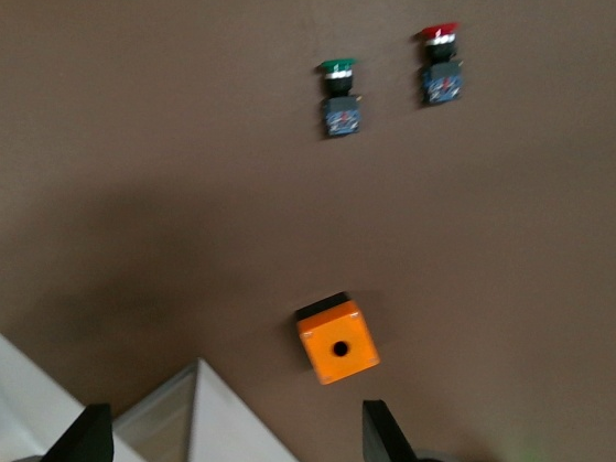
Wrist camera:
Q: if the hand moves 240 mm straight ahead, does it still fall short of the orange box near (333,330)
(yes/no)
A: yes
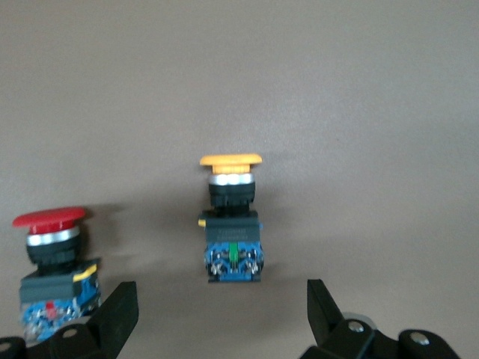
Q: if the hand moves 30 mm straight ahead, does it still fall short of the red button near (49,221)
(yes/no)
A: no
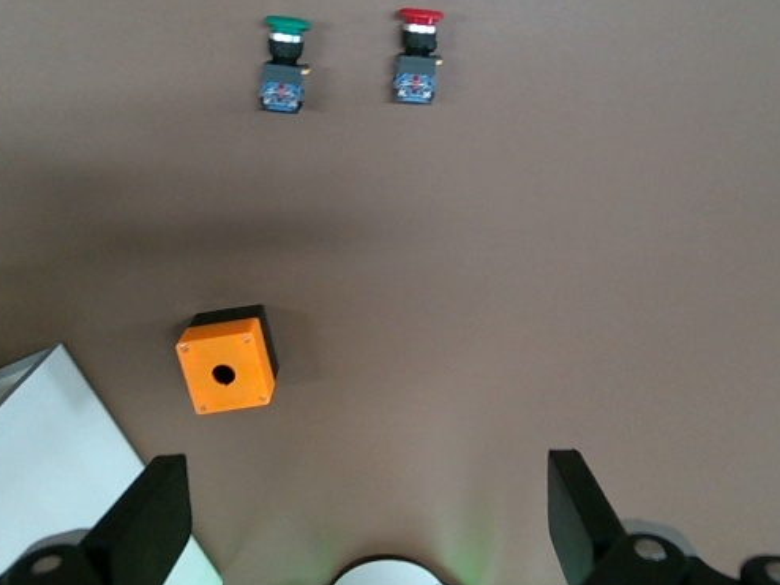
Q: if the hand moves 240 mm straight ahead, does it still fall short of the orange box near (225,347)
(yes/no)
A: yes
